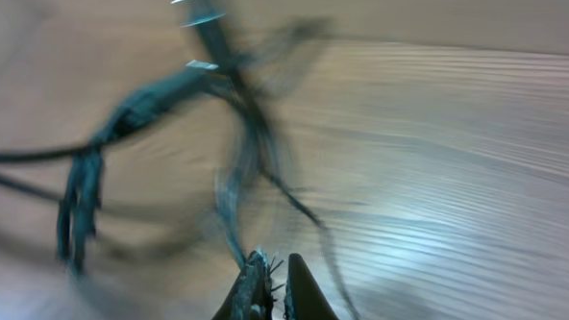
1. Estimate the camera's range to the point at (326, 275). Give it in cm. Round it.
That's 38 cm.
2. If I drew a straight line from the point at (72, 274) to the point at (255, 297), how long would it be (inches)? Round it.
About 22 in, straight-line.
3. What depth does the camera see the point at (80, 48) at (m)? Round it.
Looks like 0.71 m.
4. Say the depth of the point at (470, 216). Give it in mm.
Roughly 356 mm.
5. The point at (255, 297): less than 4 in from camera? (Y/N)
Y.
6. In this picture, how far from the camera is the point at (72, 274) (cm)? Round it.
Roughly 48 cm from the viewpoint.
